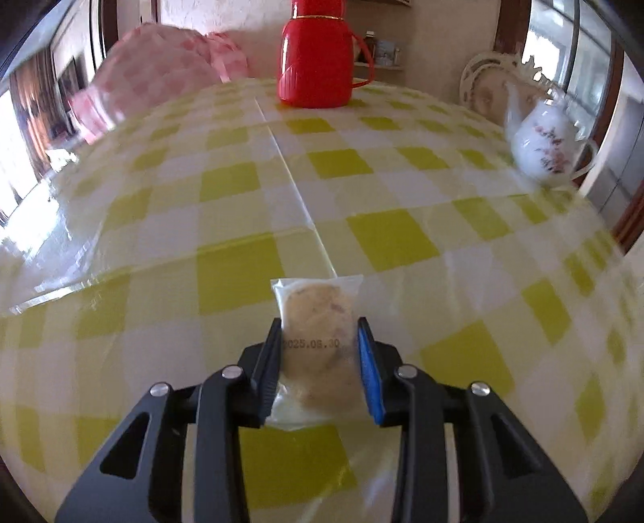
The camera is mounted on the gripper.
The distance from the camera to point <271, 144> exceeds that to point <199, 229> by 9 centimetres.
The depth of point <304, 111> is 34 centimetres.
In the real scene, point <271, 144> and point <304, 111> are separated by 14 centimetres, point to point.
